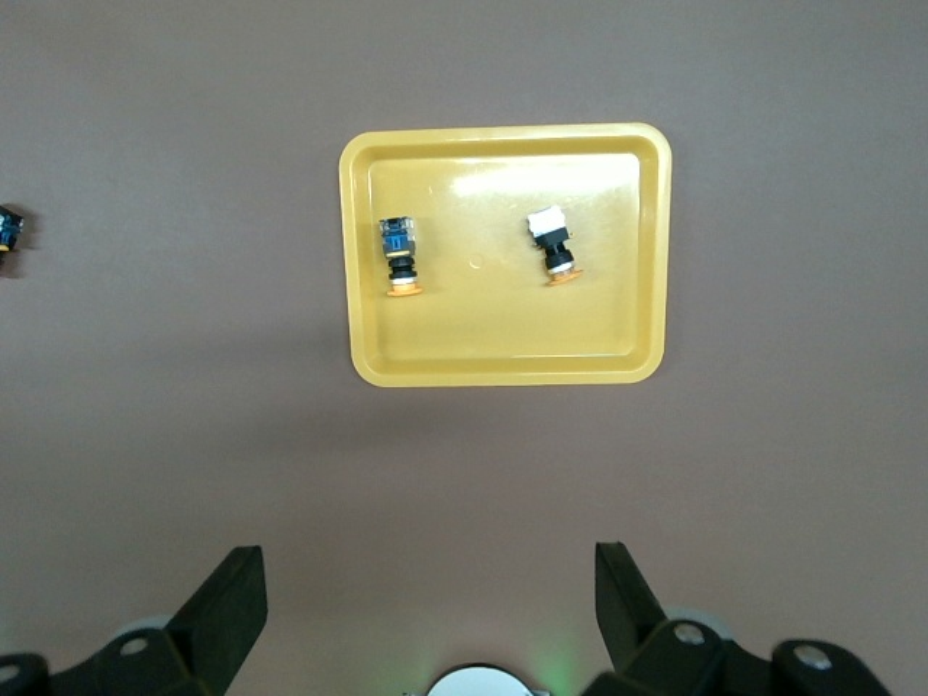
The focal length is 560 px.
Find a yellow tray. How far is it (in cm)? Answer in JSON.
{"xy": [487, 322], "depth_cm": 62.0}
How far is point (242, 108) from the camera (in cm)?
58.4
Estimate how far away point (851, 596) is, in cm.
66.1
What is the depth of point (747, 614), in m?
0.672
